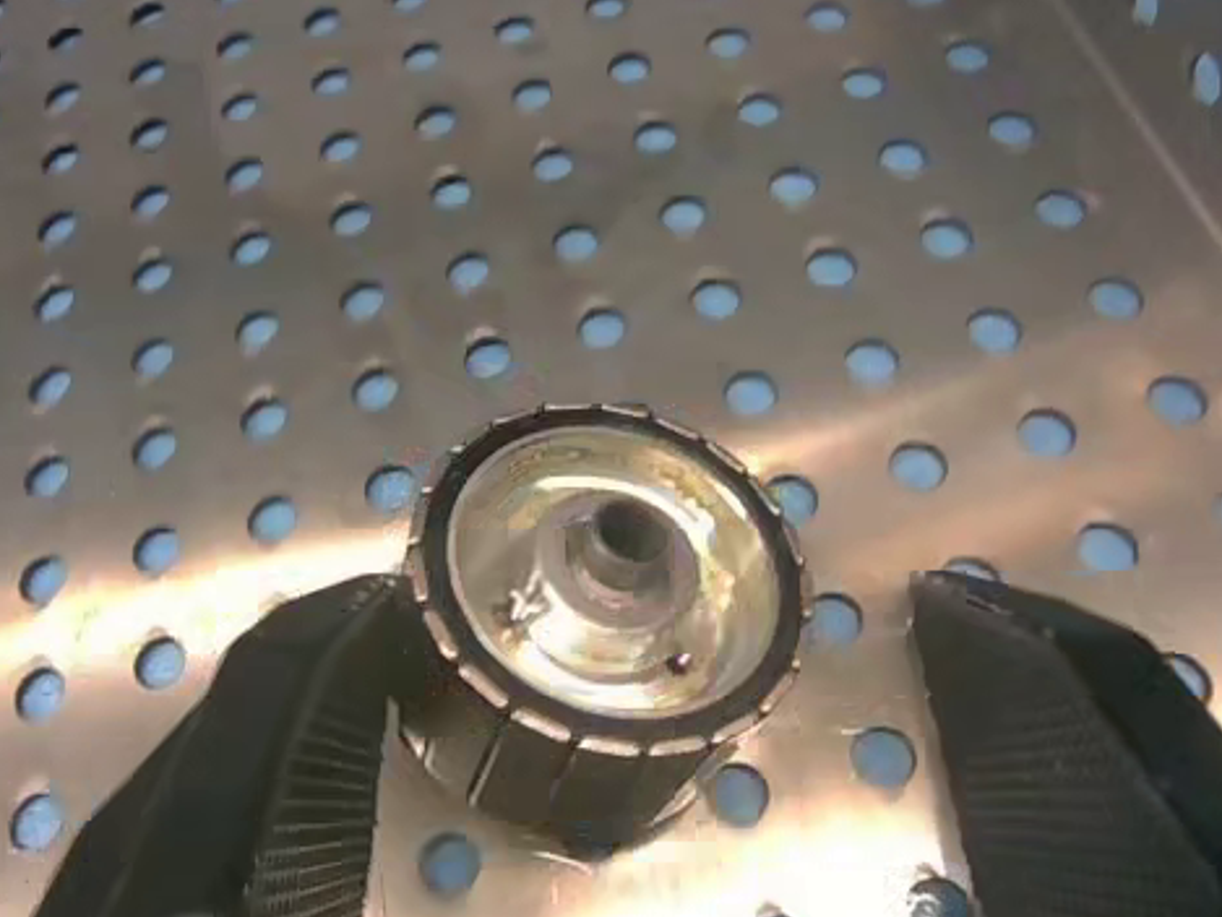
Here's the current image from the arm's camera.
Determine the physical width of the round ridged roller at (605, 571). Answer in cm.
Somewhere near 3.4 centimetres.
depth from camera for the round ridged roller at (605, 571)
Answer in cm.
Roughly 9.5 centimetres.
